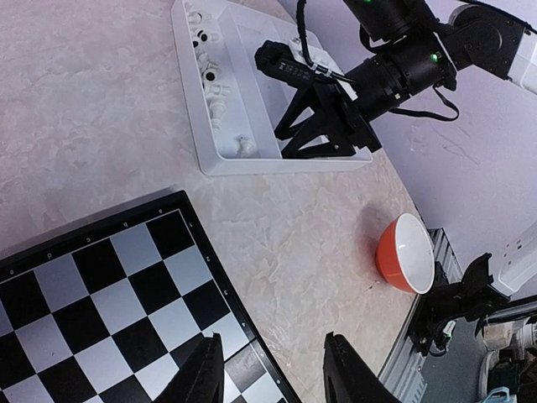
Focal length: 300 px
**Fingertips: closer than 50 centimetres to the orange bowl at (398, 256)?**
yes

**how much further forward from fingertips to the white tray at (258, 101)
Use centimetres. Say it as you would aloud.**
twenty-nine centimetres

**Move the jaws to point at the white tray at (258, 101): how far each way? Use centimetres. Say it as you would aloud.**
one centimetre left, five centimetres up

